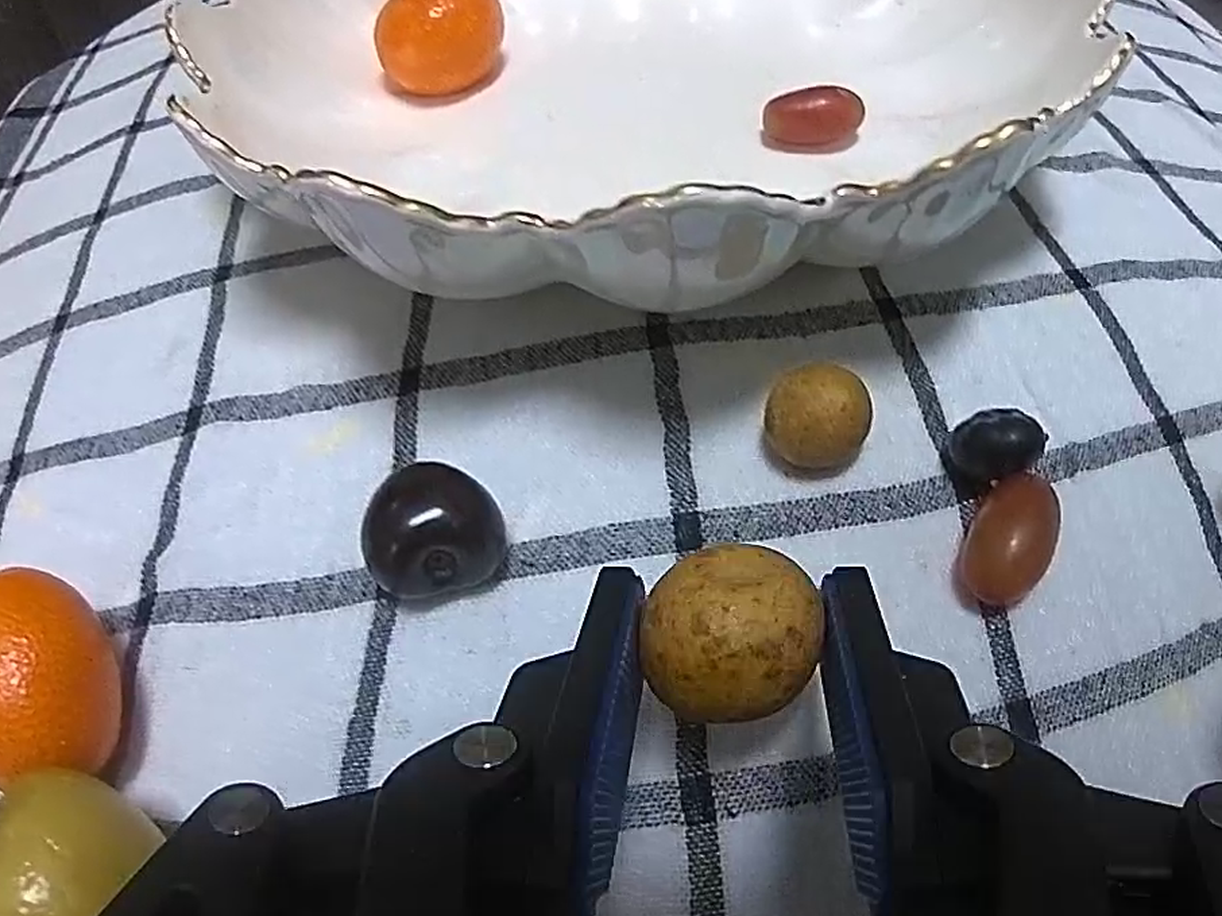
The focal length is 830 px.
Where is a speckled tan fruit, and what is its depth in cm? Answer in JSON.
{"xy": [729, 641], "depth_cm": 10.5}
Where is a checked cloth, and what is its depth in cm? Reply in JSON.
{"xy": [136, 385], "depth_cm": 18.2}
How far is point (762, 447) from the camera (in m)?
0.182
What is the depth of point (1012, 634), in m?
0.153
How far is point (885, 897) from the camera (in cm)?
6.4
